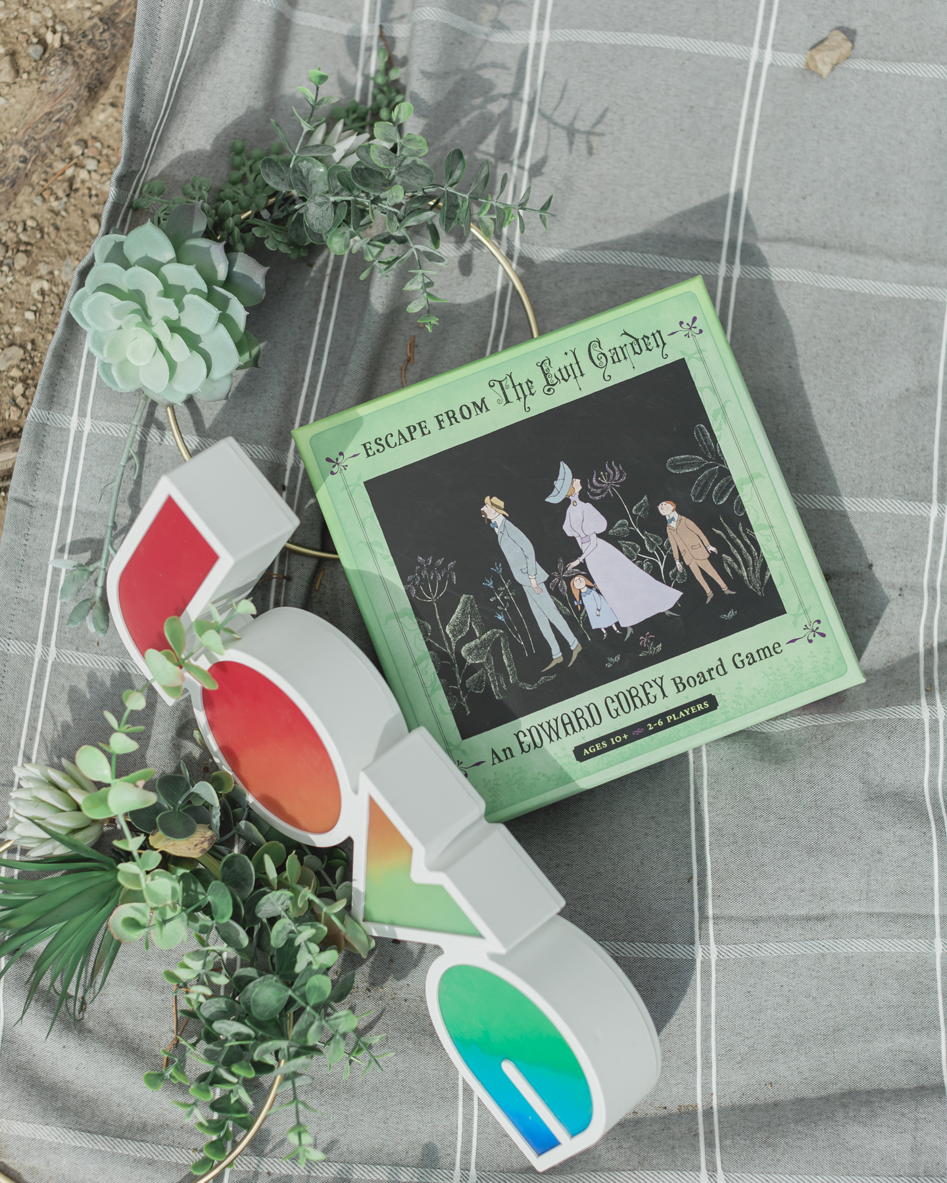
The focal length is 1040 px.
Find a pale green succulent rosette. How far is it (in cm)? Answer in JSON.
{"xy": [171, 309], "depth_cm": 47.3}
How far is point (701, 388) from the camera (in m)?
0.524
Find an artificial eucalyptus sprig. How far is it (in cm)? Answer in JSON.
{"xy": [352, 194], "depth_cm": 49.5}
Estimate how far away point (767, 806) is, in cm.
53.6
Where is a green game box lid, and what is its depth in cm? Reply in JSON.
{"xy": [578, 553], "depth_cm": 52.1}
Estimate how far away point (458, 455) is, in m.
0.519
